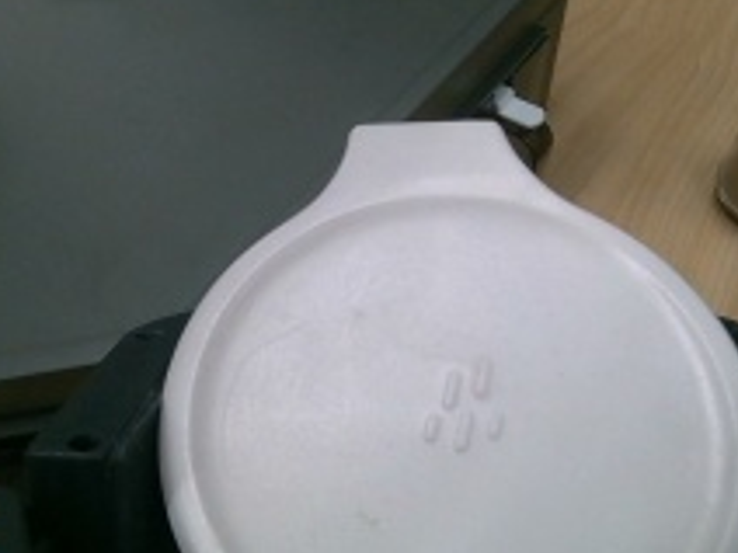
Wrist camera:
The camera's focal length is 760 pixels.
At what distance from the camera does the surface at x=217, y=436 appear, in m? 0.078 meters
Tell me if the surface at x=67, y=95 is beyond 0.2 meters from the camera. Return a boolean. true
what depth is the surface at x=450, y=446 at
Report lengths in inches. 3.0 inches
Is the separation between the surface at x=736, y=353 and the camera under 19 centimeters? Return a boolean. true
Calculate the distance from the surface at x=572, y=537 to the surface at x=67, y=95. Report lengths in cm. 32.3 centimeters
